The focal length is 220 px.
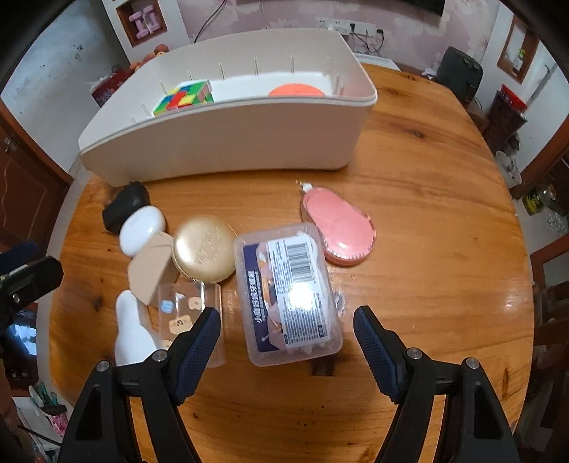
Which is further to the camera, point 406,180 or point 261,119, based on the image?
point 406,180

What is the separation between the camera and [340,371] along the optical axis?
0.457 ft

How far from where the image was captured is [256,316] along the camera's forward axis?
0.124 meters

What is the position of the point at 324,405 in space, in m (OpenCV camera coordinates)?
(0.026, 0.112, 0.131)

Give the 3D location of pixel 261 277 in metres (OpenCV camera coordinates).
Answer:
(-0.016, 0.016, 0.131)

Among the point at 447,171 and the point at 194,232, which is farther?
the point at 447,171

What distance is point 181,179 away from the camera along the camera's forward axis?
203 millimetres

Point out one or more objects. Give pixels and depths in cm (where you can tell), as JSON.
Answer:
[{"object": "round wooden table", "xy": [427, 199], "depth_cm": 18.2}, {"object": "clear plastic box", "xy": [288, 292]}, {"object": "clear container", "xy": [185, 313]}, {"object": "gold round tin", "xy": [205, 249], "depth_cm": 14.6}]

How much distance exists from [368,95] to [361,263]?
0.132 metres

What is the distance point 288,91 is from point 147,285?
0.709 feet

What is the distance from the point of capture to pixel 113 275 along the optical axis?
0.172 m

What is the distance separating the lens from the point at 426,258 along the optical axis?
0.535 feet

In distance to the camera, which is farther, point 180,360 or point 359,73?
point 359,73

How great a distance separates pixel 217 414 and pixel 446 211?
276 millimetres

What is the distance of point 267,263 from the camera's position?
134mm

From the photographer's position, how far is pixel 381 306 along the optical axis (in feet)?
0.502

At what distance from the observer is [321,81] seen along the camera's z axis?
0.254 m

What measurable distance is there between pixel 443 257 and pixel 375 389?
0.127 meters
